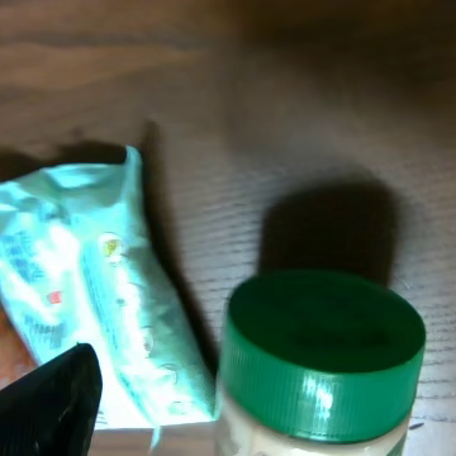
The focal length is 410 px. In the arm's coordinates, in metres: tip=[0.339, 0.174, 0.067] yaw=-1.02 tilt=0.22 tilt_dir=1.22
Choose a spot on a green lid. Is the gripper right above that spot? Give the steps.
Green lid: at (326, 335)
Going straight down, the gripper lands at: (294, 308)
Error right in the image ~ 0.011 m
Error up in the image ~ -0.005 m
Image right, in the arm's axes = (cos(yaw), sin(yaw)) = (cos(-1.02), sin(-1.02)) = (0.523, -0.852)
Image up, in the arm's axes = (-sin(yaw), cos(yaw)) = (0.852, 0.523)
Move = error right * image right + error up * image up = 0.011 * (0.523, -0.852) + (-0.005) * (0.852, 0.523) = (0.001, -0.012) m
Goal = tip + move = (0.339, 0.174) + (0.001, -0.012) = (0.340, 0.162) m
Length of the move = sqrt(0.001**2 + (-0.012)**2) = 0.012 m
Lined up (within 0.02 m)? 0.012 < 0.02, so yes
